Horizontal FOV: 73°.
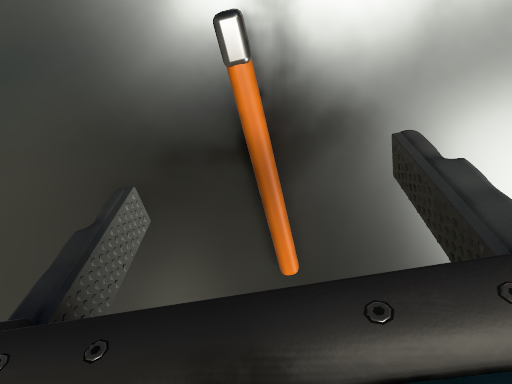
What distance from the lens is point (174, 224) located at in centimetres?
23.4

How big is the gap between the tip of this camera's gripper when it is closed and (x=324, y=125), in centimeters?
6.5

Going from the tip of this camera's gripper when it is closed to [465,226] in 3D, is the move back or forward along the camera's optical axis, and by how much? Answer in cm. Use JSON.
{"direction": "back", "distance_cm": 6.3}

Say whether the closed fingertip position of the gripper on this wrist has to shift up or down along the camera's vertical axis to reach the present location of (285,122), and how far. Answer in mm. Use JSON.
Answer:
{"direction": "up", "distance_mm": 34}

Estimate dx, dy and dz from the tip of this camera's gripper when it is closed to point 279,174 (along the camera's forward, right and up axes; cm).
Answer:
(6.0, 1.2, 0.6)

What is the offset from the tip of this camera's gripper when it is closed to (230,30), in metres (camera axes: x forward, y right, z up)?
(0.007, -0.014, 0.069)

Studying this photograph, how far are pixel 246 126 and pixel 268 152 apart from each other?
0.064 ft

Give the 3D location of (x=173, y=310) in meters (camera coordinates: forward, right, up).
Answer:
(0.068, -0.016, -0.023)

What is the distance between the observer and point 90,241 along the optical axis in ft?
0.401

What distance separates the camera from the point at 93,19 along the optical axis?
0.562ft

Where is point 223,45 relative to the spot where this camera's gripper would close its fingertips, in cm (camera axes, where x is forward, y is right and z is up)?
(1.1, -1.8, 6.4)

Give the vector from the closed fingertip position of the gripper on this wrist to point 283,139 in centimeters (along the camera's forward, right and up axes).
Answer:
(4.9, 1.3, 2.5)

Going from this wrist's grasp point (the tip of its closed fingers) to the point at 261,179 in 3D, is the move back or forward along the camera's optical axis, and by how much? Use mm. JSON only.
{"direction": "forward", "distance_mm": 48}

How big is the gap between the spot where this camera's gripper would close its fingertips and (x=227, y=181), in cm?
6.7

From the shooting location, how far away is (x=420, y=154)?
0.121 m

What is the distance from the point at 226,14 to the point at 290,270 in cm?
15.9

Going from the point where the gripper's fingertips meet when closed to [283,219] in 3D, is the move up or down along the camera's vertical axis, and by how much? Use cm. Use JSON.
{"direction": "down", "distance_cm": 2.2}

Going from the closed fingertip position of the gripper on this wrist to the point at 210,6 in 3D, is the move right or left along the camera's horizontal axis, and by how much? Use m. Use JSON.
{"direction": "left", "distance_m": 0.024}

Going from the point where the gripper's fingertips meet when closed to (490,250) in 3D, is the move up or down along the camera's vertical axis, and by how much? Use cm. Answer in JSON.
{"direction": "down", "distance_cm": 1.8}
